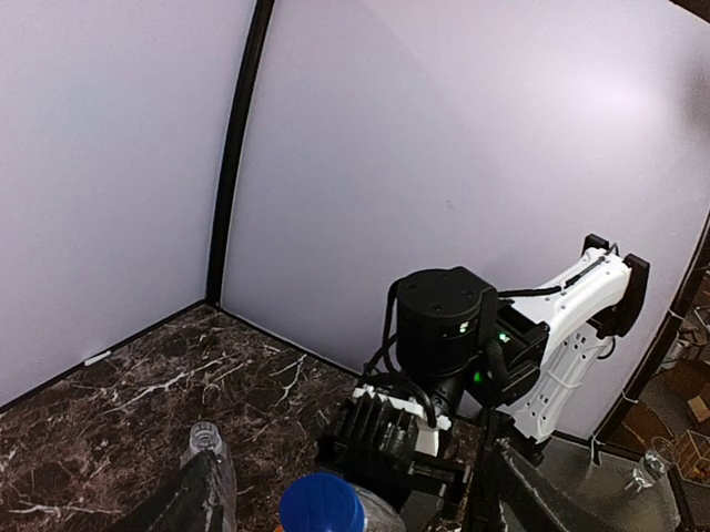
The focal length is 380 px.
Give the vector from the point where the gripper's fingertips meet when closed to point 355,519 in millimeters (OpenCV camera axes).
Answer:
(1, 33, 19)

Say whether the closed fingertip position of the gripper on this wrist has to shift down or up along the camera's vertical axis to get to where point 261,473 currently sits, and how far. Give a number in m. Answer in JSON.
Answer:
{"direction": "down", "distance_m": 0.257}

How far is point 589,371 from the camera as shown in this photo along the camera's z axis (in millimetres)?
667

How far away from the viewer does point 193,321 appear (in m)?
0.821

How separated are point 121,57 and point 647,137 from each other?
914 mm

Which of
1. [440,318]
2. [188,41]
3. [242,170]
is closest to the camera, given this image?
[440,318]

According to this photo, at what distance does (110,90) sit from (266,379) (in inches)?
23.54

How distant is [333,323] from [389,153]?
39.7 centimetres

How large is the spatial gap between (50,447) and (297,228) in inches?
25.71

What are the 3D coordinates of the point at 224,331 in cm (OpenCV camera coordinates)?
(-27.2, 14.4, 81.8)

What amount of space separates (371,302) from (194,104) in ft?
1.832

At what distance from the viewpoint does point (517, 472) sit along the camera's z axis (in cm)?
7.3

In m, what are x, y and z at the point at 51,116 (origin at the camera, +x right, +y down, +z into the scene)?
(-0.434, -0.222, 0.413)

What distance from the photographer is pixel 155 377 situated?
2.054 feet

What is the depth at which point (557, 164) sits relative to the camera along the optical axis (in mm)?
593

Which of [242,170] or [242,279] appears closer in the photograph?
[242,170]

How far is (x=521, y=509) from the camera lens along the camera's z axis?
0.067m

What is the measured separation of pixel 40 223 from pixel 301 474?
566 mm

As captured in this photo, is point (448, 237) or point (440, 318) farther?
point (448, 237)

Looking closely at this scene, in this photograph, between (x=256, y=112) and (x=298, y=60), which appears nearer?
(x=298, y=60)

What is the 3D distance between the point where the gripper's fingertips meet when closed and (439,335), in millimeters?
151

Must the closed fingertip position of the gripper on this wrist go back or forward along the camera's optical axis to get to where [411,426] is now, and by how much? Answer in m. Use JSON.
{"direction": "forward", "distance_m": 0.061}

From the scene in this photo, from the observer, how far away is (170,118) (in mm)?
643

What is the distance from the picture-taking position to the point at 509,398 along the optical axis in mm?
281

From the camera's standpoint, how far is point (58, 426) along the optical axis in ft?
1.464

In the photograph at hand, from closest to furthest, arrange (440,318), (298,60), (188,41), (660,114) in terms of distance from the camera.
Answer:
(440,318) → (660,114) → (188,41) → (298,60)

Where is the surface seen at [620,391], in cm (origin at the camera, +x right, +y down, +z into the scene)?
(59.1, 26.8, 64.2)
